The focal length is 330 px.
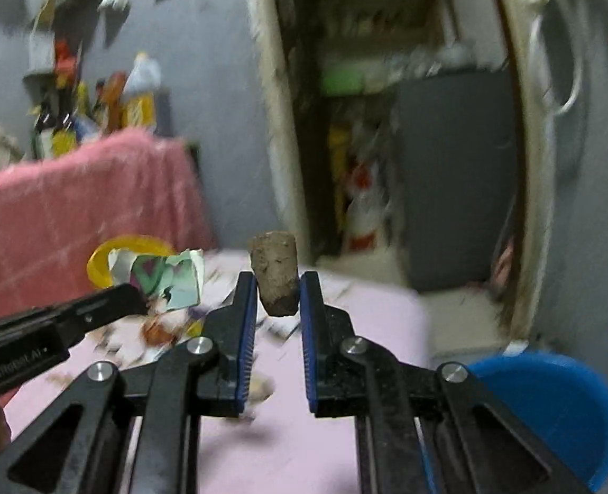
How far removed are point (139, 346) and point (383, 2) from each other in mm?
2177

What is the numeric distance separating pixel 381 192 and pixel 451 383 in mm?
1717

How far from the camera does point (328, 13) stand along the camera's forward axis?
1.67 m

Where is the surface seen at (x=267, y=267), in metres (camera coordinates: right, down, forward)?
(-0.013, 0.008, 0.120)

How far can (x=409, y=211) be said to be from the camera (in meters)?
1.16

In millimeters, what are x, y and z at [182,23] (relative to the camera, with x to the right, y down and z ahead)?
(-331, -615, 697)

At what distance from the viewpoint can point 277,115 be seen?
776mm

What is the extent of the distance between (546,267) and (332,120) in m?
1.44

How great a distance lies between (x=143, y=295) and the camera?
0.18 meters

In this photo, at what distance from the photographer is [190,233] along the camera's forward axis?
75.1 centimetres

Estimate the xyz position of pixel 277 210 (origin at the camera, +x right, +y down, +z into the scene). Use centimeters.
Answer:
(-7.0, -9.7, 86.6)

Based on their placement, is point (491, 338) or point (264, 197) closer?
point (264, 197)

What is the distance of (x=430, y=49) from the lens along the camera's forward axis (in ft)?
5.51

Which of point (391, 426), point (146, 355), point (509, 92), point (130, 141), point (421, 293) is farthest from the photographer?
point (421, 293)

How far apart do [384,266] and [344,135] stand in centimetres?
71.8

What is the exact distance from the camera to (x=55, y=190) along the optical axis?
38.5 cm

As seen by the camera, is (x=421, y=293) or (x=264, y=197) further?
(x=421, y=293)

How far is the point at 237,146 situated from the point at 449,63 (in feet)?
3.09

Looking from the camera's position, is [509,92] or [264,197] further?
[509,92]

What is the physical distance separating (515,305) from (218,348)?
1092 millimetres

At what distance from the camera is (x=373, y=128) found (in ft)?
5.28

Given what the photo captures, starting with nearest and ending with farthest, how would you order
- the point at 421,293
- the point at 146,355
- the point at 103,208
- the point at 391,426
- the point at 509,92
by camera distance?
the point at 391,426, the point at 146,355, the point at 103,208, the point at 509,92, the point at 421,293

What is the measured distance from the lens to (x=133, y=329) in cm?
39.8
